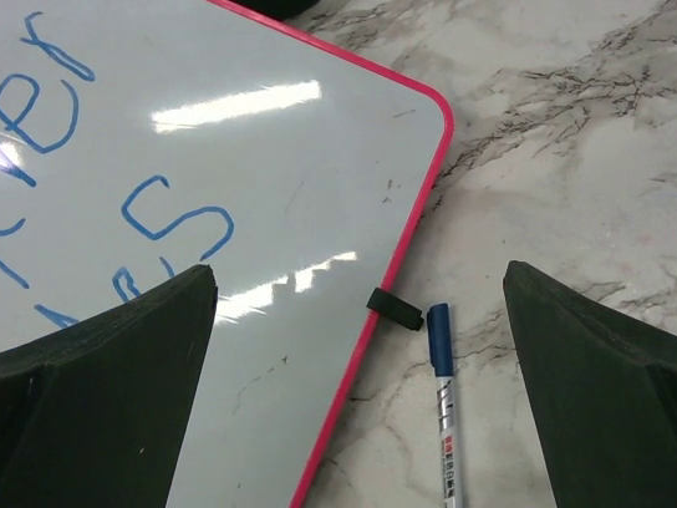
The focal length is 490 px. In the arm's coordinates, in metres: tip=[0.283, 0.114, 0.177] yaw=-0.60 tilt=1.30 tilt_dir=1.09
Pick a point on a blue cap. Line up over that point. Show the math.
Blue cap: pixel (438, 320)
Where the gripper would land: (481, 344)
Error right in the picture: about -0.023 m
Error up in the picture: about 0.014 m
Picture right, in the arm's axes = (cos(yaw), sin(yaw)) = (cos(-0.60), sin(-0.60)) = (0.825, -0.565)
Picture up, in the arm's axes = (-sin(yaw), cos(yaw)) = (0.565, 0.825)
Move = error right * picture right + error up * picture up = -0.023 * (0.825, -0.565) + 0.014 * (0.565, 0.825) = (-0.011, 0.025) m
New position = tip + move = (0.283, 0.114) + (-0.011, 0.025) = (0.272, 0.139) m
Distance to move = sqrt((-0.011)^2 + 0.025^2) = 0.027 m
Lined up already (within 0.02 m)? 0.027 >= 0.02, so no
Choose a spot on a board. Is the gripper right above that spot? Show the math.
Board: pixel (167, 131)
Where the gripper would land: (481, 344)
Error right in the picture: about -0.152 m
Error up in the picture: about 0.119 m
Picture right, in the arm's axes = (cos(yaw), sin(yaw)) = (cos(-0.60), sin(-0.60)) = (0.825, -0.565)
Picture up, in the arm's axes = (-sin(yaw), cos(yaw)) = (0.565, 0.825)
Move = error right * picture right + error up * picture up = -0.152 * (0.825, -0.565) + 0.119 * (0.565, 0.825) = (-0.058, 0.184) m
New position = tip + move = (0.283, 0.114) + (-0.058, 0.184) = (0.225, 0.298) m
Distance to move = sqrt((-0.058)^2 + 0.184^2) = 0.193 m
Lined up (within 0.02 m)? 0.193 >= 0.02, so no
